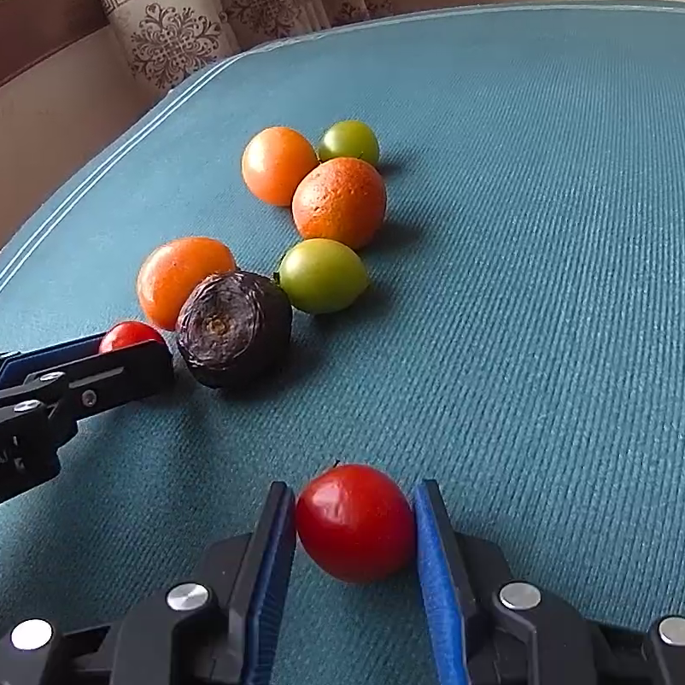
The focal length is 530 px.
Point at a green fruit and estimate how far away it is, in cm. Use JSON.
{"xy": [323, 275], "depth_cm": 17.9}
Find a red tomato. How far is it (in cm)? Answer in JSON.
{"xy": [356, 525], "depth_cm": 11.3}
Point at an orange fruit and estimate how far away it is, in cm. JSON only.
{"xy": [342, 198], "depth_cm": 19.2}
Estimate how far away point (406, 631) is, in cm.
11.5
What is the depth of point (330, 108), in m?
0.319
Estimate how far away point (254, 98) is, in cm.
37.7
